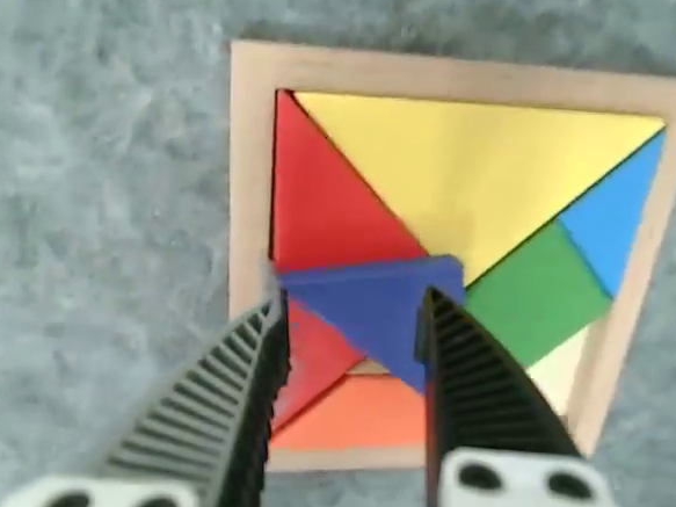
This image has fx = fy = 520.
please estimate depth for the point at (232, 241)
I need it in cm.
14.2cm.
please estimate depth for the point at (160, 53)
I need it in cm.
12.6cm.
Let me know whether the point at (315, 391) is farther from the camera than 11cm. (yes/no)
Yes.
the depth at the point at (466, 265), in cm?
15.2cm.
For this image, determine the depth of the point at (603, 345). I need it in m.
0.166m.
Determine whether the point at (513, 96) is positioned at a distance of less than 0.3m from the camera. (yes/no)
Yes.
